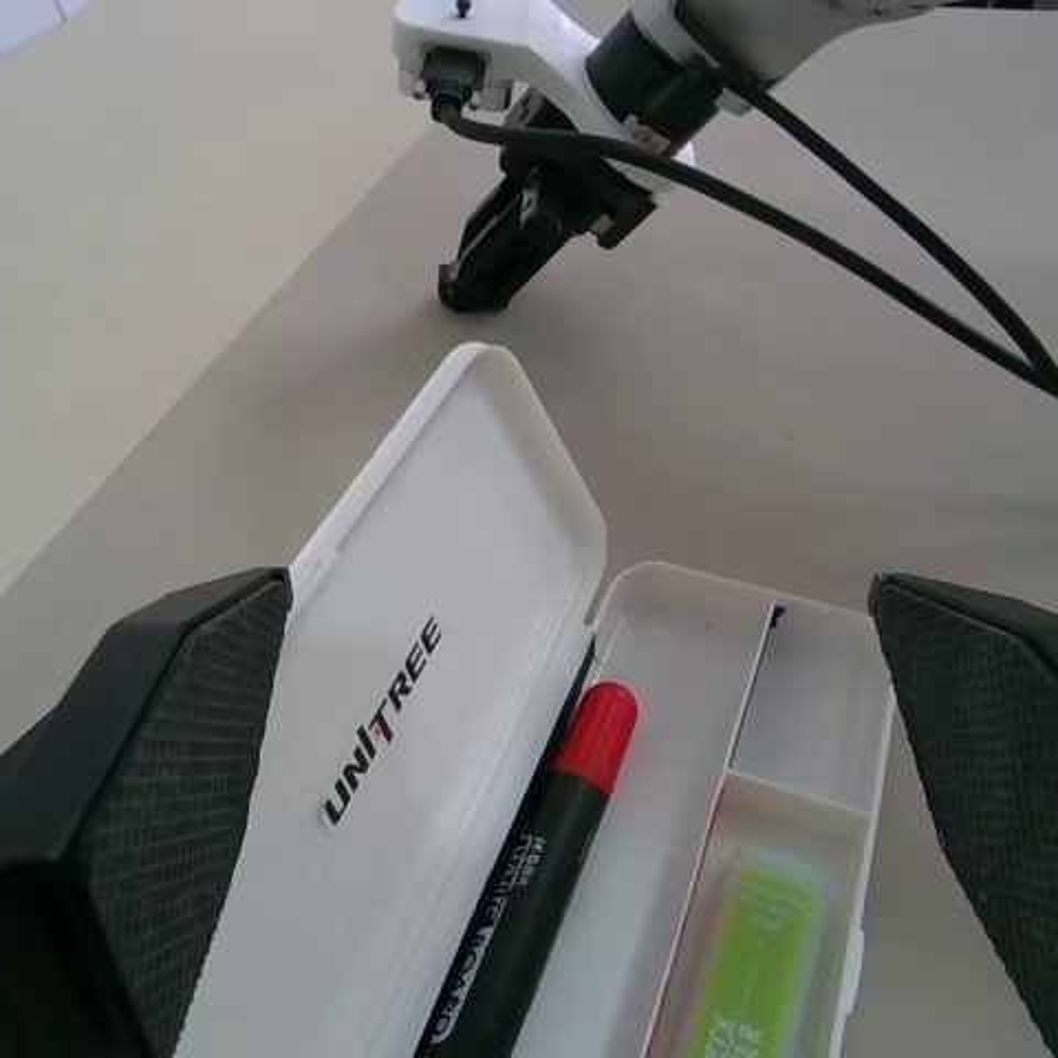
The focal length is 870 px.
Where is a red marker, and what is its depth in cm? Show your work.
Position in the image: (488, 992)
Edges: (503, 863), (573, 890)
Size in the image = sqrt((573 - 503)^2 + (890 - 863)^2) = 75 px
True size: about 1.8 cm
Distance = focal length * true size / size in the image = 870 * 1.8 / 75 = 20.9 cm
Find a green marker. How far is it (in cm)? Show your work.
Position in the image: (757, 970)
Edges: (710, 949), (812, 974)
Size in the image = sqrt((812 - 710)^2 + (974 - 949)^2) = 105 px
True size: about 2.4 cm
Distance = focal length * true size / size in the image = 870 * 2.4 / 105 = 19.9 cm
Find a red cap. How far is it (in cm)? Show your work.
Position in the image: (600, 728)
Edges: (570, 721), (627, 745)
Size in the image = sqrt((627 - 570)^2 + (745 - 721)^2) = 62 px
True size: about 1.7 cm
Distance = focal length * true size / size in the image = 870 * 1.7 / 62 = 23.9 cm
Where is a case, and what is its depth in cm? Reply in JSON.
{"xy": [444, 629], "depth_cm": 19.6}
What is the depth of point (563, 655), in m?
0.242
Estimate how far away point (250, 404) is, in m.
0.371
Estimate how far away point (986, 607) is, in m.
0.082
